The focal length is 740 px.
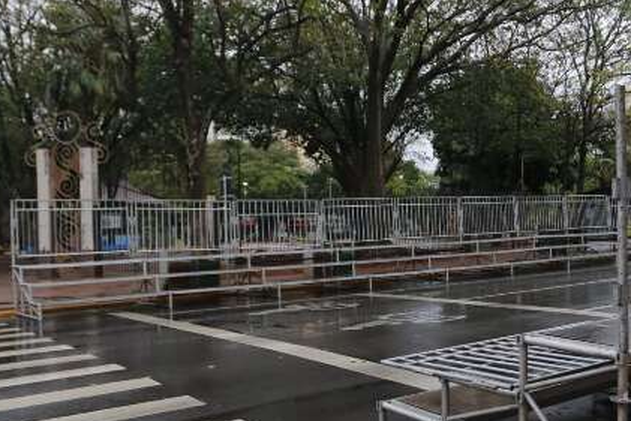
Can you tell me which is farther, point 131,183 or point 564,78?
point 131,183

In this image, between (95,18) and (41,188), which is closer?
(41,188)

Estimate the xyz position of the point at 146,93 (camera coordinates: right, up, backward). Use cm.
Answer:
(-594, 411, -2683)

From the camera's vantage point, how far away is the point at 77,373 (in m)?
9.16

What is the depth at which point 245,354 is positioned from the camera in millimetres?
10093

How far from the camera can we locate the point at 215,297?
1772cm

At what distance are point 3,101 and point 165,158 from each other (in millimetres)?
7128

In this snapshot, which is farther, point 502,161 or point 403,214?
point 502,161

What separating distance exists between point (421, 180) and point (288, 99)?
43940mm

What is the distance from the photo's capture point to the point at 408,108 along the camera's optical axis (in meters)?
31.3

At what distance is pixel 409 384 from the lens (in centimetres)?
776

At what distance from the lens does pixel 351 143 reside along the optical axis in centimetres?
3065

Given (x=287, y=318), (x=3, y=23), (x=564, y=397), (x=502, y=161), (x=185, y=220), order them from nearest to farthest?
(x=564, y=397) < (x=287, y=318) < (x=185, y=220) < (x=3, y=23) < (x=502, y=161)

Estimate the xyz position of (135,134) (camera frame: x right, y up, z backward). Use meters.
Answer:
(-7.09, 3.01, -30.09)

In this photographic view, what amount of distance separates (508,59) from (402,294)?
1227 cm

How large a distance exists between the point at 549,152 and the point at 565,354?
27.0 meters

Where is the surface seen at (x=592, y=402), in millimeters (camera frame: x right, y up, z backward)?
(2618, -1810, -6747)

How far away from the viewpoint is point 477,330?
11.2 metres

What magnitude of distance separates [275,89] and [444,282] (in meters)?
11.0

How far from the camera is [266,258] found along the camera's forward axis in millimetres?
18177

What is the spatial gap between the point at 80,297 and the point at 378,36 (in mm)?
10547

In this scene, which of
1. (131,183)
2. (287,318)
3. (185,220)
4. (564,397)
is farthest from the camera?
(131,183)

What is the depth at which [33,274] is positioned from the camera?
18.3m
